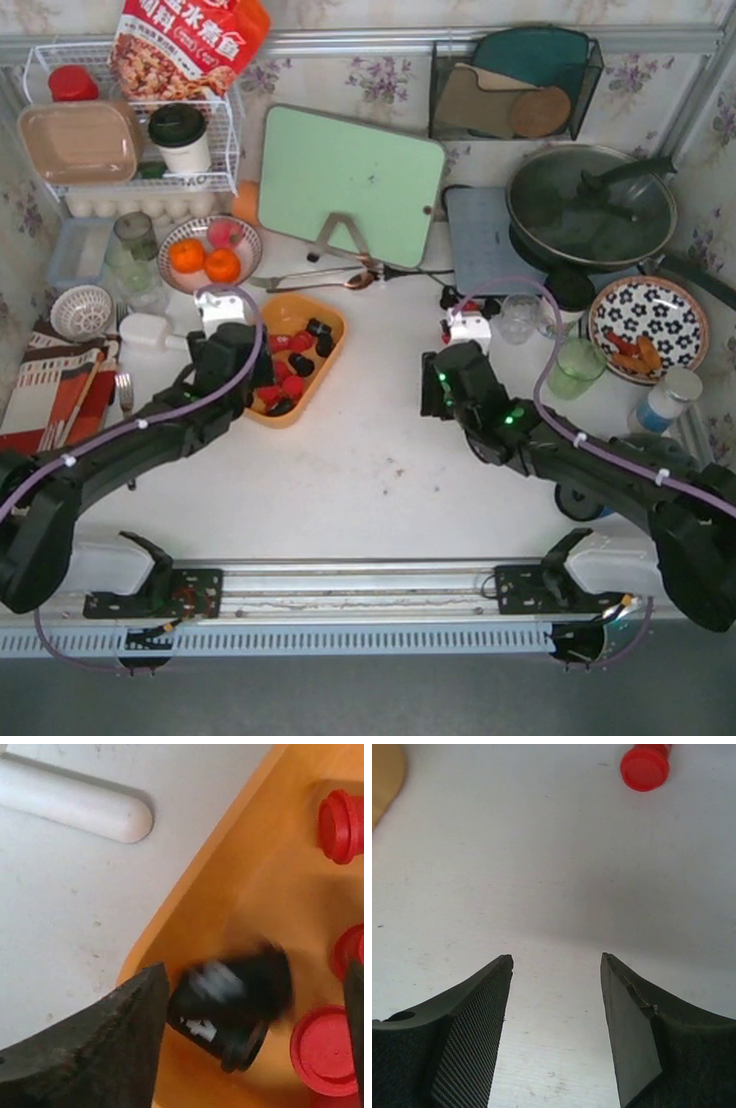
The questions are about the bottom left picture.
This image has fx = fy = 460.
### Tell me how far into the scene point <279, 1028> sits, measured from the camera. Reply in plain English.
Its depth is about 22.8 cm.

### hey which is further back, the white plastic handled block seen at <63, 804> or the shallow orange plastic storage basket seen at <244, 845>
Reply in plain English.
the white plastic handled block

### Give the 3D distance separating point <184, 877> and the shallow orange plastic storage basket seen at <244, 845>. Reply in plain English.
4.2 cm

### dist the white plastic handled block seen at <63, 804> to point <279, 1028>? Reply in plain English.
approx 16.4 cm

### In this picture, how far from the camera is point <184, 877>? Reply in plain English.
18.2 cm or so.

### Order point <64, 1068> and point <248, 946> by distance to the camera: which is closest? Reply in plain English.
Point <64, 1068> is in front.

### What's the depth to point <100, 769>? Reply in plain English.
Estimated at 26.8 cm.

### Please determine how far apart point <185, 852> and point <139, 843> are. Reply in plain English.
2.6 cm

